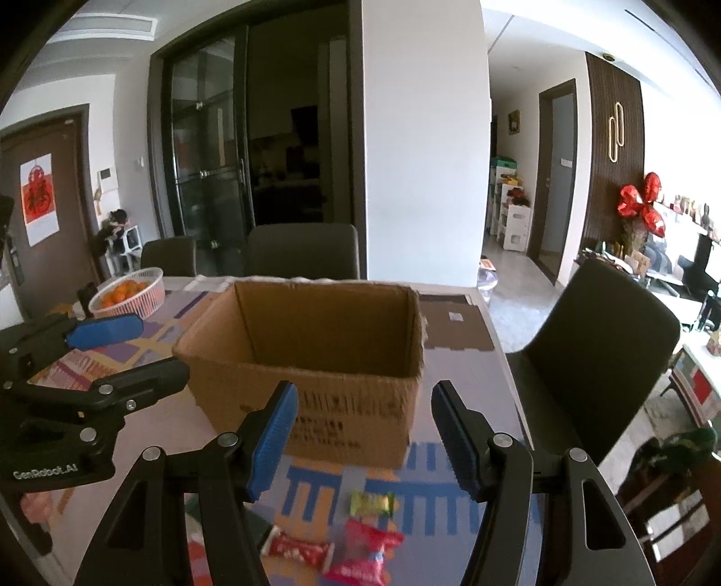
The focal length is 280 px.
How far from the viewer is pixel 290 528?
0.669ft

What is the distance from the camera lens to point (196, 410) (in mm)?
326

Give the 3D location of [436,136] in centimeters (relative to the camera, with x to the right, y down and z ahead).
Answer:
(33.0, -79.8, 106.3)

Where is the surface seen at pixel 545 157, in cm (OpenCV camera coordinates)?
(210.6, -178.1, 236.3)

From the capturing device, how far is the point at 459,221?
125.9cm

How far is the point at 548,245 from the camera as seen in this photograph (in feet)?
9.193

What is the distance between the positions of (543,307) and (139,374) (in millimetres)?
2440

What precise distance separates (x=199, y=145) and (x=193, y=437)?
183.7cm

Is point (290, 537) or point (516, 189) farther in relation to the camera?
point (516, 189)

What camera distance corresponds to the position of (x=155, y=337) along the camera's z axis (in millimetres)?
474

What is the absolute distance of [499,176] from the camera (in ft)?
10.481

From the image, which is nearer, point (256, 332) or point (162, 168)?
point (256, 332)

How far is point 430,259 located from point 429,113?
0.739 m

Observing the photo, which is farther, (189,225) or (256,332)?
(189,225)

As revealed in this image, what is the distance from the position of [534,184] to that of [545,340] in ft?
9.728

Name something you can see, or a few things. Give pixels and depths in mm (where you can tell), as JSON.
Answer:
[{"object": "red packet", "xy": [365, 552]}, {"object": "small yellow-green candy", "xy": [371, 503], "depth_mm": 221}, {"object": "red-and-white bar", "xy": [299, 551]}, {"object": "open cardboard box", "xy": [315, 405], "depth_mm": 212}]

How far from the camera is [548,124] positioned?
2126mm

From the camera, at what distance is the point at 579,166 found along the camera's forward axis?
160.4cm
